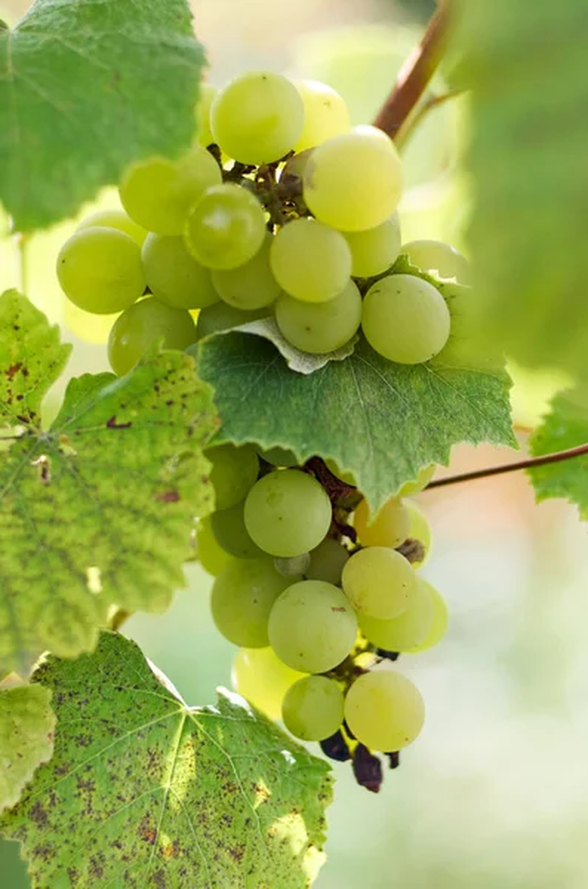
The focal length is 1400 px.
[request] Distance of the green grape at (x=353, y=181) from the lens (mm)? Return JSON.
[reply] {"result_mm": 228}
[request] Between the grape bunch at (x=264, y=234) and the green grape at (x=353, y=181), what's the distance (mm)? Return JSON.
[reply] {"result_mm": 17}
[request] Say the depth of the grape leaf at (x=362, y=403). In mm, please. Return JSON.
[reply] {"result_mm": 240}
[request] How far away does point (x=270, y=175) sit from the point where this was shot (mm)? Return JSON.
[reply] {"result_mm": 242}
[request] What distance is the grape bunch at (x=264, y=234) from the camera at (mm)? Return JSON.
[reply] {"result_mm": 233}
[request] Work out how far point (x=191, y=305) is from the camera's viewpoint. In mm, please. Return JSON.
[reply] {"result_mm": 246}
